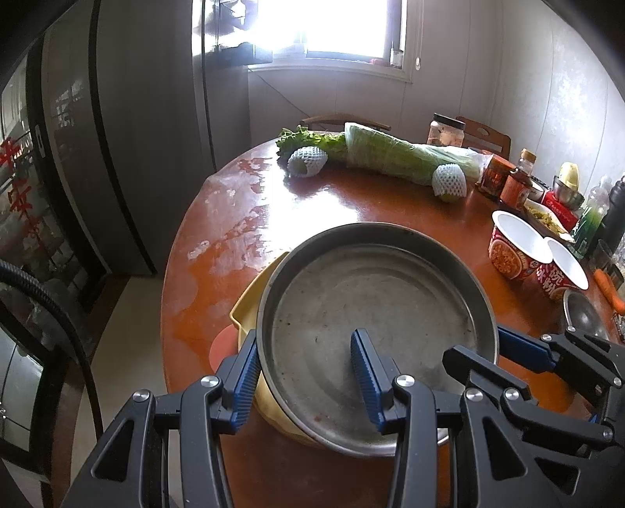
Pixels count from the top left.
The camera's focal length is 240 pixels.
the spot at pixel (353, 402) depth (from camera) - 11.0 centimetres
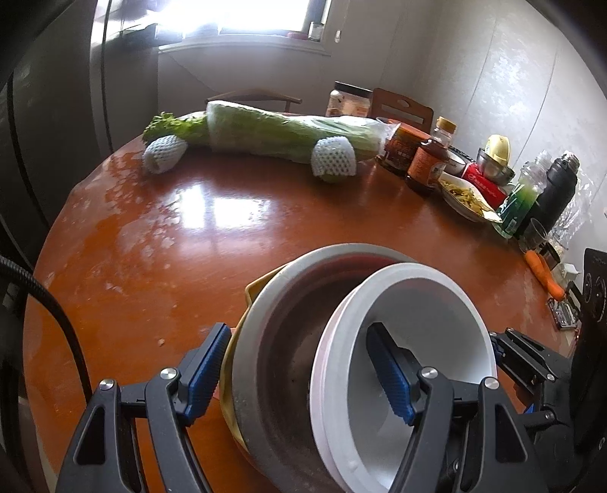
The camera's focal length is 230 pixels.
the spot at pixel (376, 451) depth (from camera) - 8.6 centimetres
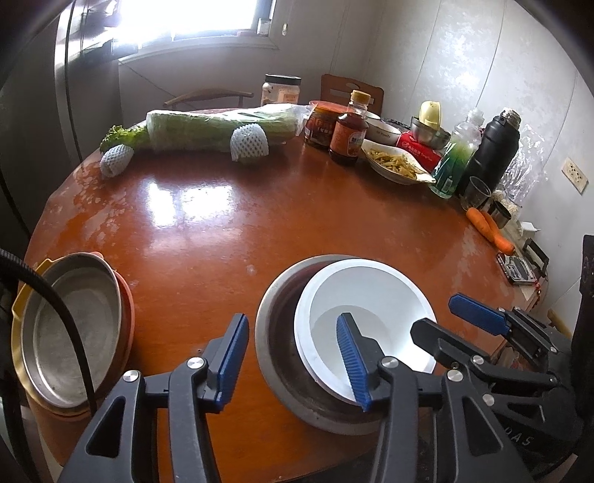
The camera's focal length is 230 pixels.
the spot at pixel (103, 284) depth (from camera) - 14.7 centimetres
